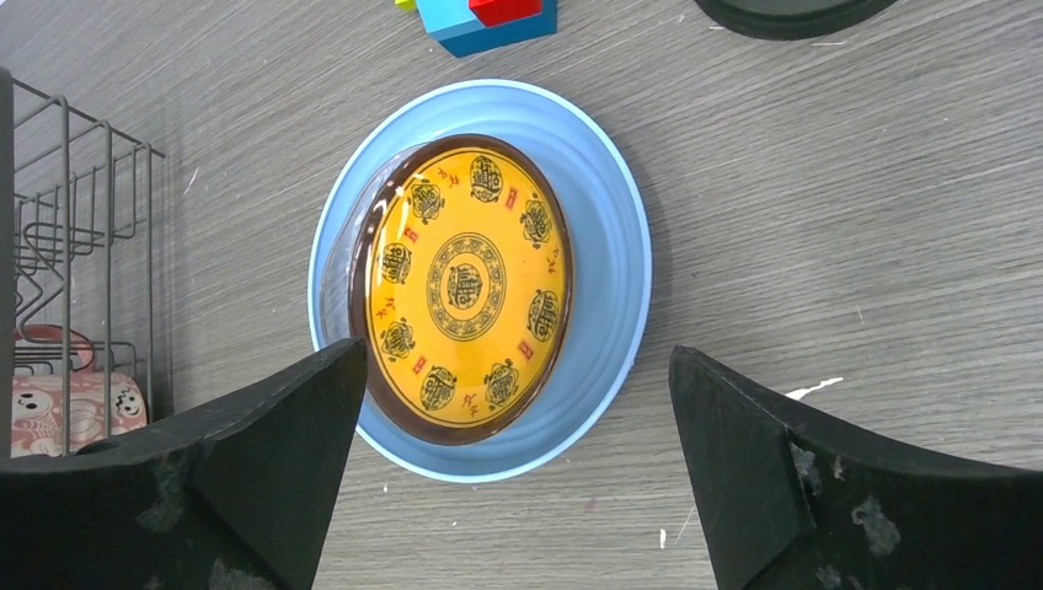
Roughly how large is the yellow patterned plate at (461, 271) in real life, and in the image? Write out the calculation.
Real size ≈ 14.8 cm
Edge pixels: (453, 444), (468, 135)
Apparent size = √((468 - 453)² + (444 - 135)²) = 309 px
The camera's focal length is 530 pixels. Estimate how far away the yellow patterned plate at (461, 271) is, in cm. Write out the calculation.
Depth = focal length × real size / apparent size = 530 × 14.8 / 309 = 25.4 cm
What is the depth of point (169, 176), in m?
0.43
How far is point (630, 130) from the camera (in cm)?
25.7
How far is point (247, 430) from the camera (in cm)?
8.8
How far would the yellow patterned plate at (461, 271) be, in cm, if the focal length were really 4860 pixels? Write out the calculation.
Depth = focal length × real size / apparent size = 4860 × 14.8 / 309 = 232.8 cm
